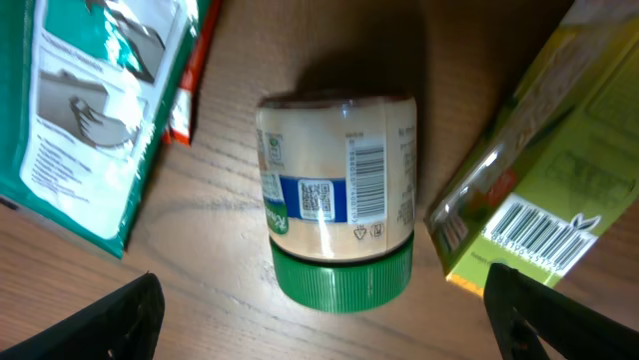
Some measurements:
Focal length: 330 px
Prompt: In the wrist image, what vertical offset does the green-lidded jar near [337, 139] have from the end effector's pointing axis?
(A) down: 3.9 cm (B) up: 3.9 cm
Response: B

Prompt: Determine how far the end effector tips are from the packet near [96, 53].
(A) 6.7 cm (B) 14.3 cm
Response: B

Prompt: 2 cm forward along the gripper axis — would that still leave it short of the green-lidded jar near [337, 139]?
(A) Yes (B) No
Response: A

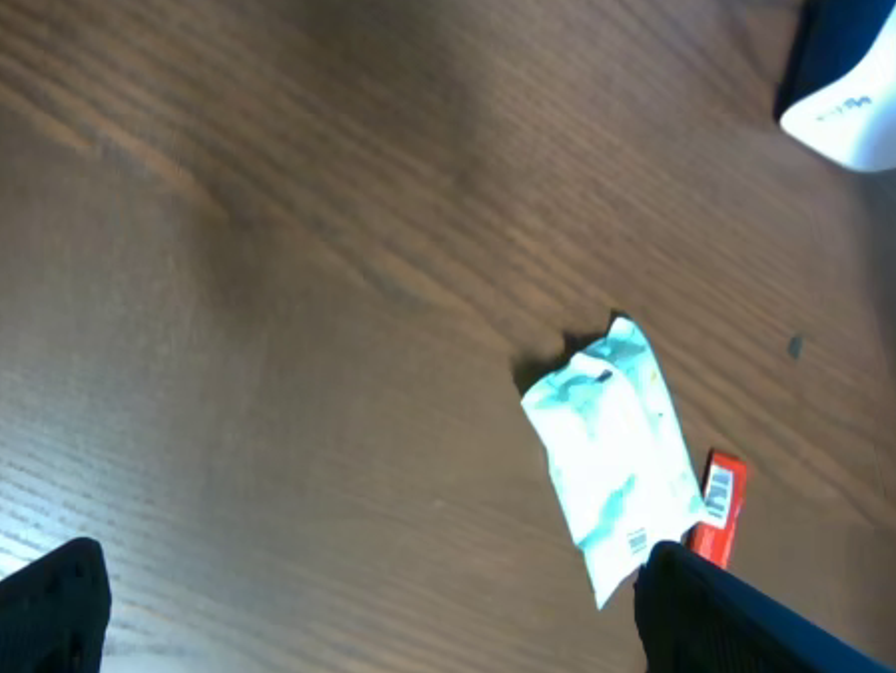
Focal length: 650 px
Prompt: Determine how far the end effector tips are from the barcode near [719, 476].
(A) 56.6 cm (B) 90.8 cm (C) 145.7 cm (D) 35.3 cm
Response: D

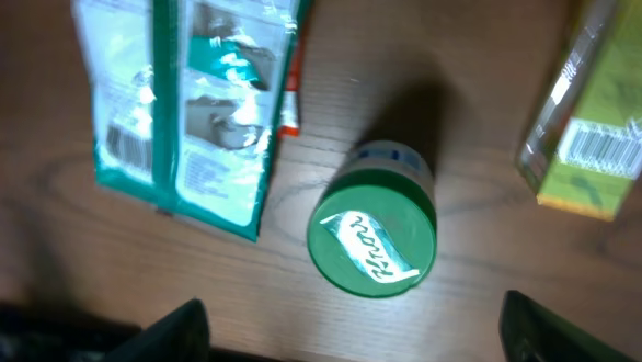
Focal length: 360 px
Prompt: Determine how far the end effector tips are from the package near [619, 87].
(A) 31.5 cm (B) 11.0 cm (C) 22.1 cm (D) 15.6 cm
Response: D

